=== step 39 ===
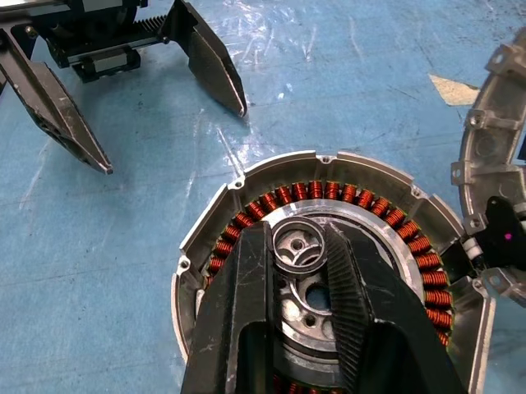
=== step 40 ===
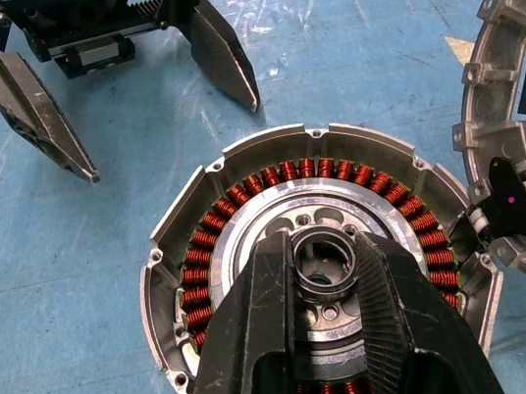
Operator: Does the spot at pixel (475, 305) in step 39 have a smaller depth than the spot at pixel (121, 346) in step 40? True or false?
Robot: True.
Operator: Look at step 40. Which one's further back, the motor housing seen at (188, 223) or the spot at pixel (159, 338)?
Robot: The motor housing seen at (188, 223).
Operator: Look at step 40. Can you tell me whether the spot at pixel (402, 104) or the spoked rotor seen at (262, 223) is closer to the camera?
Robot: The spoked rotor seen at (262, 223).
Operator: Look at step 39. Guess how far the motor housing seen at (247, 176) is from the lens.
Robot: 120 millimeters.
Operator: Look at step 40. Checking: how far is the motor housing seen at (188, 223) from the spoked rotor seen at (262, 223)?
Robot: 24 millimeters.
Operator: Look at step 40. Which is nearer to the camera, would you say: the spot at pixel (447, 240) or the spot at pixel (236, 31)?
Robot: The spot at pixel (447, 240).
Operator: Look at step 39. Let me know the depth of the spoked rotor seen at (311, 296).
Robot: 103 millimeters.
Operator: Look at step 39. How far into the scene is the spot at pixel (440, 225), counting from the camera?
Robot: 111 millimeters.
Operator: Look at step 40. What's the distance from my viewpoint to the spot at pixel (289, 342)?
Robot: 62 millimeters.
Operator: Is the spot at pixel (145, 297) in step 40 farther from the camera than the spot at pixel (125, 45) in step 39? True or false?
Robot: False.
